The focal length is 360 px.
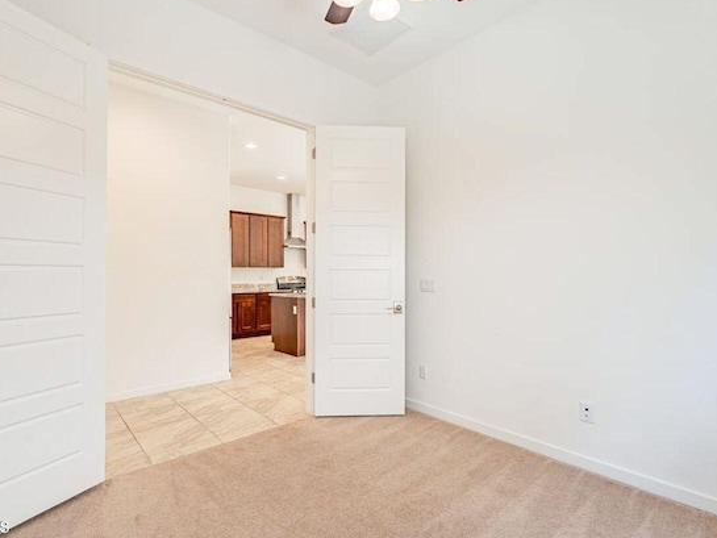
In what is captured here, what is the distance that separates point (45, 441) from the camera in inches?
66.9

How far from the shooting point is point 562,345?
2415mm

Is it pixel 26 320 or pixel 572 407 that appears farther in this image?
pixel 572 407

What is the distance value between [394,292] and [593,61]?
200 cm

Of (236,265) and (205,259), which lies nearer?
(205,259)

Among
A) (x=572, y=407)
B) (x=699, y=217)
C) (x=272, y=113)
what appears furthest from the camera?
(x=272, y=113)

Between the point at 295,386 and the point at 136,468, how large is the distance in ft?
6.15

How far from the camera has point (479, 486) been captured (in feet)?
6.82

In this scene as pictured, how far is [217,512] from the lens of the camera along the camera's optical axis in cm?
176

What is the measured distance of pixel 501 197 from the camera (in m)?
2.70

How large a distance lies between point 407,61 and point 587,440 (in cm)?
312

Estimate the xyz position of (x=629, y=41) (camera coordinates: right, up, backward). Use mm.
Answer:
(1527, 1290, -2169)

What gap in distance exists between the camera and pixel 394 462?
2.30 meters

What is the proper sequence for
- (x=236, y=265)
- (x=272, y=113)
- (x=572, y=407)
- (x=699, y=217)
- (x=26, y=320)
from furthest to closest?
(x=236, y=265)
(x=272, y=113)
(x=572, y=407)
(x=699, y=217)
(x=26, y=320)

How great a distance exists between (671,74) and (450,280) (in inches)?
68.6

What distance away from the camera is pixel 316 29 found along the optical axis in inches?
107

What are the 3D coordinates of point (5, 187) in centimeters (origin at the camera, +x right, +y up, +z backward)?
(-160, 37, -155)

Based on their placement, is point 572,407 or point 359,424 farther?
point 359,424

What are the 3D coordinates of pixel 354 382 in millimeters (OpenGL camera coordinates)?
(-43, -952, -3047)

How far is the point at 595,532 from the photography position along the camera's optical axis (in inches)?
68.7

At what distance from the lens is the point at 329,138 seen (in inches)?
120

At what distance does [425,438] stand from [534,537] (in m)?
1.03

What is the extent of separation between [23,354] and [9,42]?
1.44m
